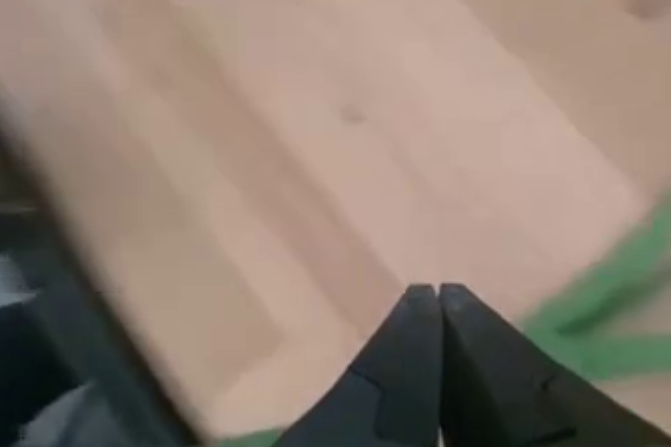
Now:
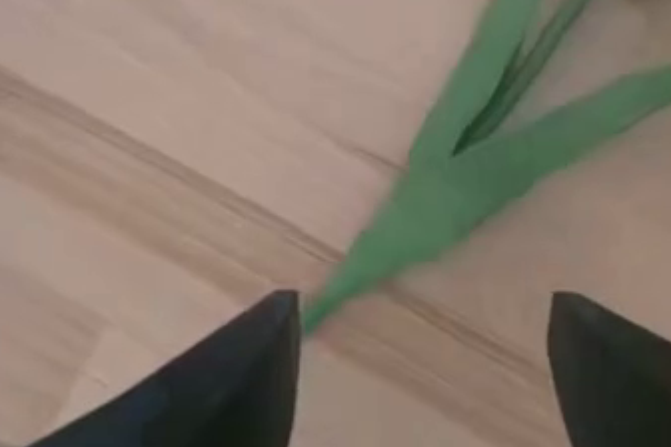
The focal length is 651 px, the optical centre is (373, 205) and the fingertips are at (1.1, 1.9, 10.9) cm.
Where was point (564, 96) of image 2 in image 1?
[649, 327]
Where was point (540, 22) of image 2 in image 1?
[651, 270]
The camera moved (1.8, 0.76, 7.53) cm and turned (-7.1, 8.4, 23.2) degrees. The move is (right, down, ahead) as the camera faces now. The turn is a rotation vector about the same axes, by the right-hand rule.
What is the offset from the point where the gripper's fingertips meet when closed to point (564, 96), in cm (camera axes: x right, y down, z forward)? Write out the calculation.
Match in image 1: (649, 327)
Lens distortion: small
Without the rotation = (649, 327) rotated by (7.1, -8.4, -23.2) degrees = (552, 150)
Disparity in y = 150 − 96 = 54 px
Pixels from centre = 150 − 205 = -55 px
Depth = (focal length × move down − pixels from centre × move ahead) ÷ disparity = (651 × 0.76 − (-55) × 7.53) ÷ 54 = (494.76 − (-414.15)) ÷ 54 = 908.91 ÷ 54 = 16.8 cm
Right of the camera = (x − centre x) × depth ÷ focal length = (564 − 373) × 16.8 ÷ 651 = 4.9 cm
Down from the camera = (y − centre y) × depth ÷ focal length = (96 − 205) × 16.8 ÷ 651 = -2.8 cm
Offset = (right, down, depth) − fingertips = (4.9, -2.8, 16.8) − (1.1, 1.9, 10.9) = (3.8, -4.7, 5.9) cm
Would closing now pinch that exact spot? no
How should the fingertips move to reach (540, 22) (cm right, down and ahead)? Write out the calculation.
Match in image 1: (651, 270)
Lens distortion: small
Without the rotation = (651, 270) rotated by (7.1, -8.4, -23.2) degrees = (535, 99)
Disparity in y = 99 − 22 = 77 px
Pixels from centre = 99 − 205 = -106 px
Depth = (focal length × move down − pixels from centre × move ahead) ÷ disparity = (651 × 0.76 − (-106) × 7.53) ÷ 77 = (494.76 − (-798.18)) ÷ 77 = 1292.94 ÷ 77 = 16.8 cm
Right of the camera = (x − centre x) × depth ÷ focal length = (540 − 373) × 16.8 ÷ 651 = 4.3 cm
Down from the camera = (y − centre y) × depth ÷ focal length = (22 − 205) × 16.8 ÷ 651 = -4.7 cm
Offset = (right, down, depth) − fingertips = (4.3, -4.7, 16.8) − (1.1, 1.9, 10.9) = (3.2, -6.6, 5.9) cm
Would closing now pinch that exact spot? no
